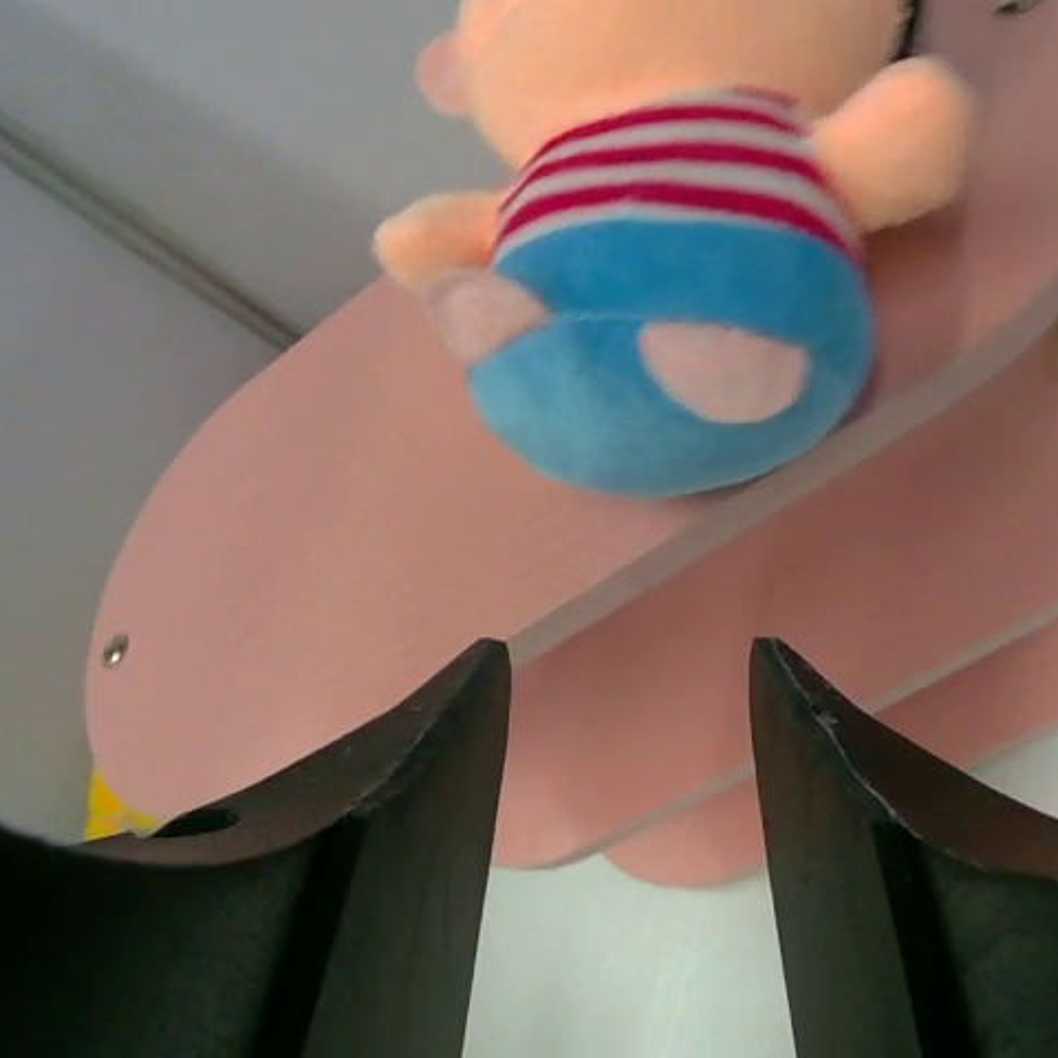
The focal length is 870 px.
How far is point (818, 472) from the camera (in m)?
0.208
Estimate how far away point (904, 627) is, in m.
0.344
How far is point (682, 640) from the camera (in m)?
0.394
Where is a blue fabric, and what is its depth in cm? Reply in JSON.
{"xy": [565, 395], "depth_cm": 16.4}
